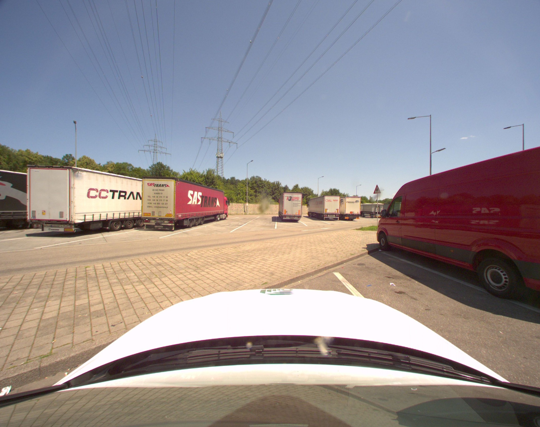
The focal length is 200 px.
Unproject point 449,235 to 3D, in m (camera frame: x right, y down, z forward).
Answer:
(4.03, 0.54, 4.65)

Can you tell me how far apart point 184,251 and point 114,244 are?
571 centimetres

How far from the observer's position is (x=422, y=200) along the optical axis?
18.7 feet

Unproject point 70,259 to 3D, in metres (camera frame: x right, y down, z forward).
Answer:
(-6.46, 1.50, 6.43)

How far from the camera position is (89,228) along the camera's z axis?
496 inches

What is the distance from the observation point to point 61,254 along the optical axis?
7.52m

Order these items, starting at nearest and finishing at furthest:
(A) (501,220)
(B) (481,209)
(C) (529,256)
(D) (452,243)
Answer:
(C) (529,256)
(A) (501,220)
(B) (481,209)
(D) (452,243)

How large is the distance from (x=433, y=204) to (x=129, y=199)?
18673 mm

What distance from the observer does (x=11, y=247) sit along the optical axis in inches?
354

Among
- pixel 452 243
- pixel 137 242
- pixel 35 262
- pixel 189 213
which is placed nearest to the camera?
pixel 452 243

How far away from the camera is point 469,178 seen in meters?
4.26

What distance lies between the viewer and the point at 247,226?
2083 centimetres

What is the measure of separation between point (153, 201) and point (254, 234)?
26.5 ft

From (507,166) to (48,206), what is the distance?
18674mm

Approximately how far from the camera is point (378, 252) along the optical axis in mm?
7674

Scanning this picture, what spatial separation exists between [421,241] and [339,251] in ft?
8.00

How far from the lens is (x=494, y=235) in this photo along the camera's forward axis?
11.9ft

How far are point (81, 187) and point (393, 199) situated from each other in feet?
53.8

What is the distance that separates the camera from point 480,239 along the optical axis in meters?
3.89

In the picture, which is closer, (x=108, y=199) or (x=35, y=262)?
(x=35, y=262)

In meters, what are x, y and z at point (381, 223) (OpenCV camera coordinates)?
(4.41, 0.46, 8.28)

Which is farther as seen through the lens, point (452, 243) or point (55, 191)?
point (55, 191)

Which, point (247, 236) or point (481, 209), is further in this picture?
point (247, 236)
